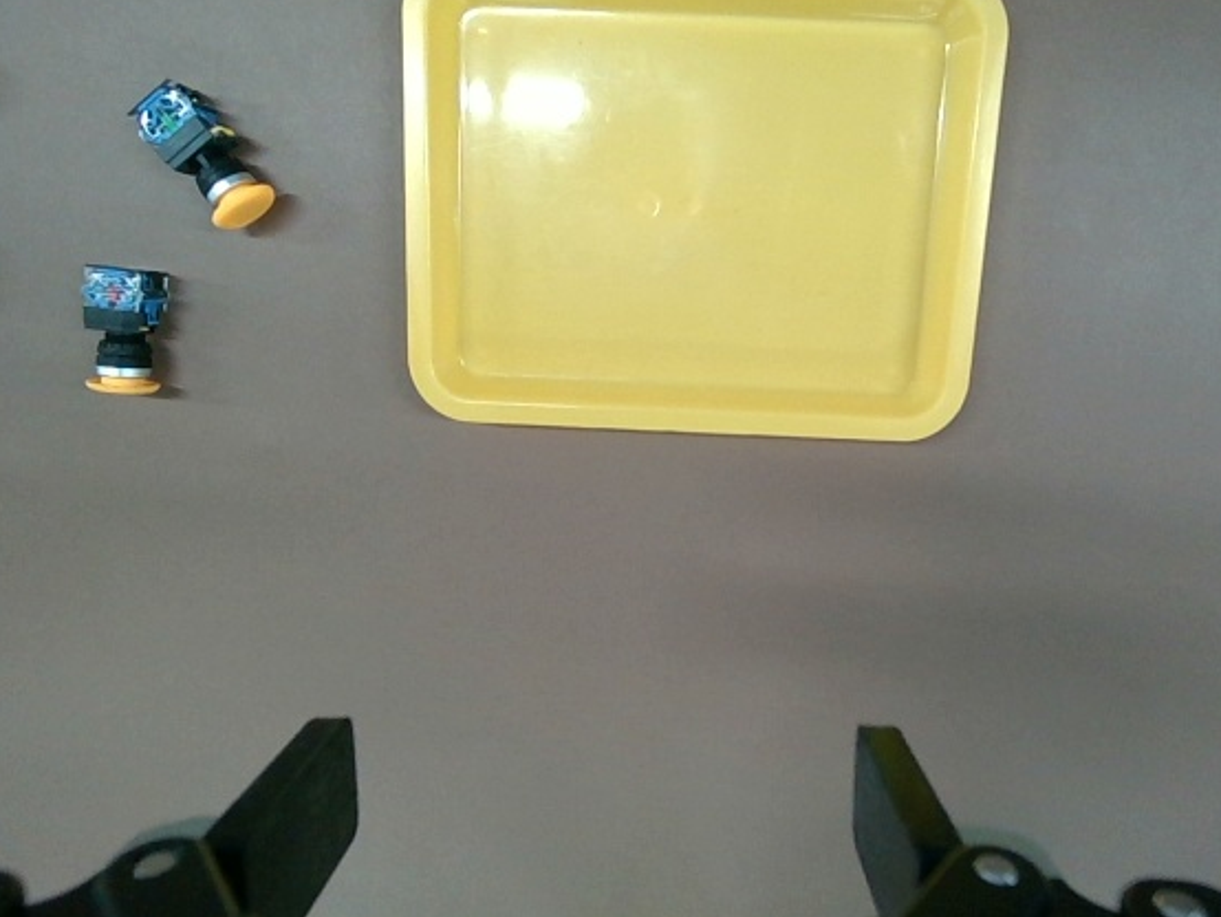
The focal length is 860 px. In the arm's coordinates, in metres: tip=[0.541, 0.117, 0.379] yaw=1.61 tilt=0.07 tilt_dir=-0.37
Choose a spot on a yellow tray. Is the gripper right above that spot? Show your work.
Yellow tray: at (701, 190)
Going straight down, the gripper lands at: (661, 425)
Gap right in the image ≈ 0.027 m
Gap up in the image ≈ 0.140 m
Image right, in the arm's axes = (cos(yaw), sin(yaw)) = (cos(1.61), sin(1.61)) = (-0.039, 0.999)
Image up, in the arm's axes = (-sin(yaw), cos(yaw)) = (-0.999, -0.039)
Move = gap right × image right + gap up × image up = 0.027 × (-0.039, 0.999) + 0.140 × (-0.999, -0.039) = (-0.141, 0.022) m
Goal = tip + move = (0.541, 0.117) + (-0.141, 0.022) = (0.400, 0.139) m
Length of the move = √((-0.141)² + 0.022²) = 0.143 m
Lined up (within 0.02 m)? 0.143 ≥ 0.02, so no
